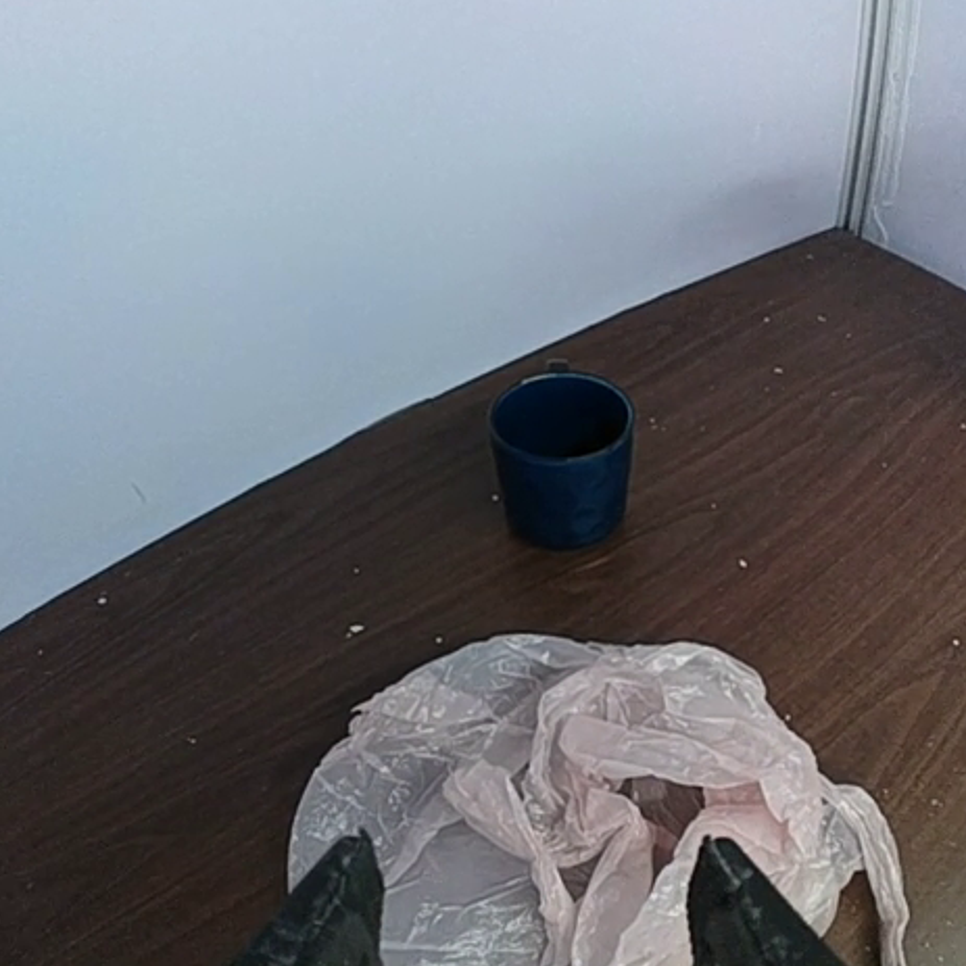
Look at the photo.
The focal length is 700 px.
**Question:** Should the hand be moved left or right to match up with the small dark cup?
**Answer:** Right

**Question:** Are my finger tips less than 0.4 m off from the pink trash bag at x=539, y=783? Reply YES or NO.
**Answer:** YES

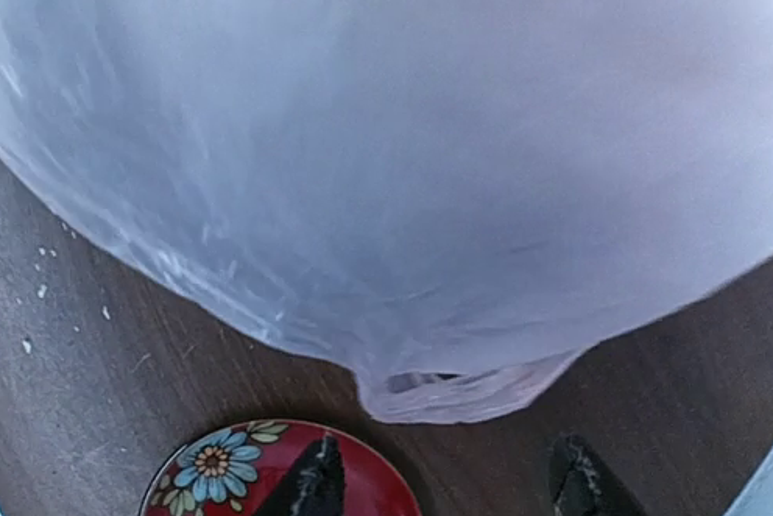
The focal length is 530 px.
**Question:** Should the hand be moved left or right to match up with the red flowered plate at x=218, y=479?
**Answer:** Left

